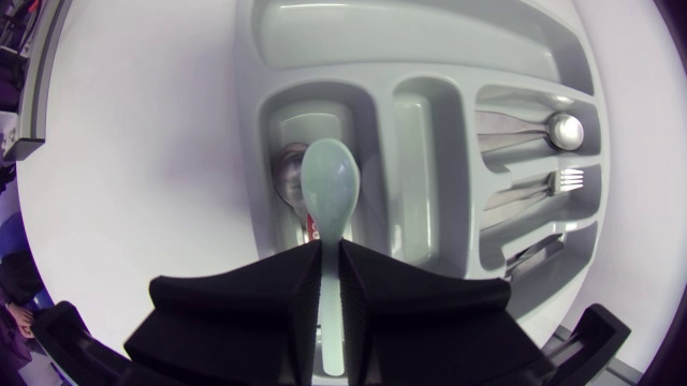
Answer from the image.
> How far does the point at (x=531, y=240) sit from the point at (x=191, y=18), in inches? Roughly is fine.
13 in or so.
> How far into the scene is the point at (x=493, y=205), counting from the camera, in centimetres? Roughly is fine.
It's roughly 17 cm from the lens.
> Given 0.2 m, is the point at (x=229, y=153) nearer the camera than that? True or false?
true
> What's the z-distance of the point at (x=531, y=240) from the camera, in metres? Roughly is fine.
0.16 m.
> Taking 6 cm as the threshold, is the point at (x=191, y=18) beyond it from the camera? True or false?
true
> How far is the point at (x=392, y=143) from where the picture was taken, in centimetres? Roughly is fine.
Somewhere near 11 cm.
